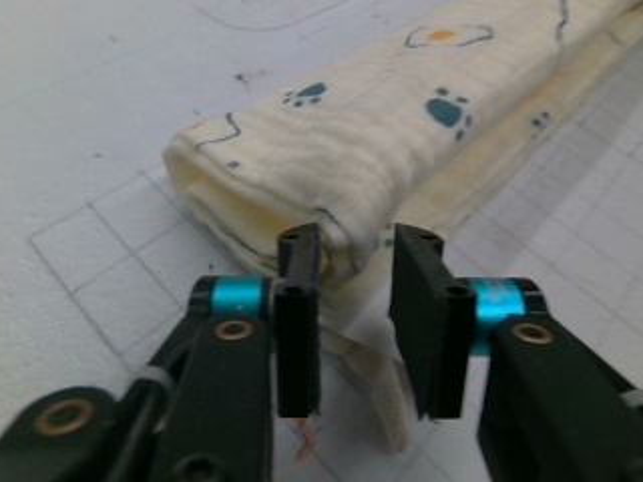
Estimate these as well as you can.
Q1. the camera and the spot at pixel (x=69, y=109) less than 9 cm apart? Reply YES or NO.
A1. NO

